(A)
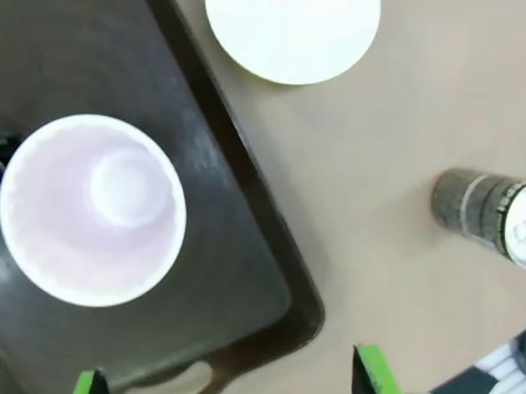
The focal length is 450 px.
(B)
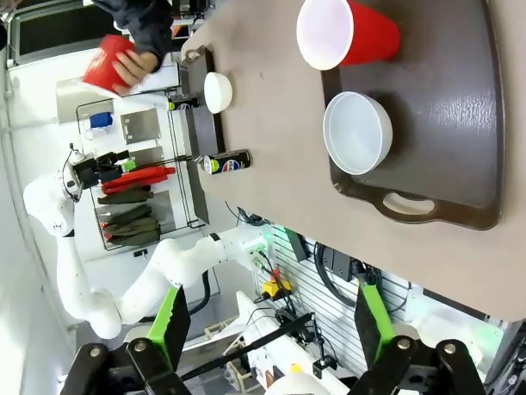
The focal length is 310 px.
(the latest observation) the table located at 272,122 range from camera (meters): 0.68
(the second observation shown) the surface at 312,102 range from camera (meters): 0.54
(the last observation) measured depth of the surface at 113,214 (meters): 3.92
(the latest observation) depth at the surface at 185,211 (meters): 4.36
